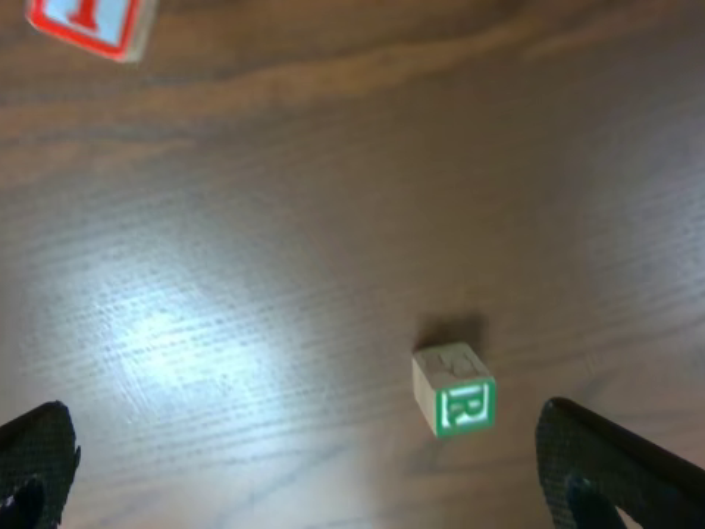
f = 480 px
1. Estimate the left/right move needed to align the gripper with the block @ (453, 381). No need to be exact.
The lateral move that lines the hand up with the block @ (453, 381) is 7 cm right.
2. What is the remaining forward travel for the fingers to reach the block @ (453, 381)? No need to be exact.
Depth-wise, along the approach, the block @ (453, 381) lies in front of the fingers by 11 cm.
